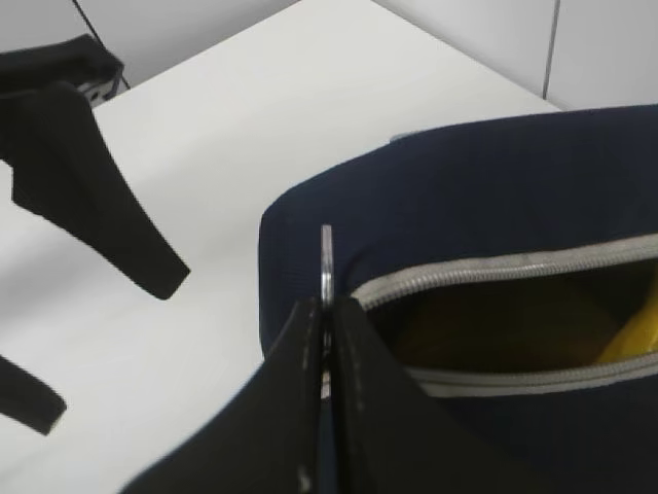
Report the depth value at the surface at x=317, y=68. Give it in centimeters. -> 68.1 centimeters
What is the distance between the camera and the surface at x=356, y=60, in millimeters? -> 671 millimeters
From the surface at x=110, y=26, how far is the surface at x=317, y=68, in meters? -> 0.325 meters
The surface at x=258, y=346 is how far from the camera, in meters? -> 0.416 meters
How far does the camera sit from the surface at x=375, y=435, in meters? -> 0.067 meters
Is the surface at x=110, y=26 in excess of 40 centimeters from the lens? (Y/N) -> Y
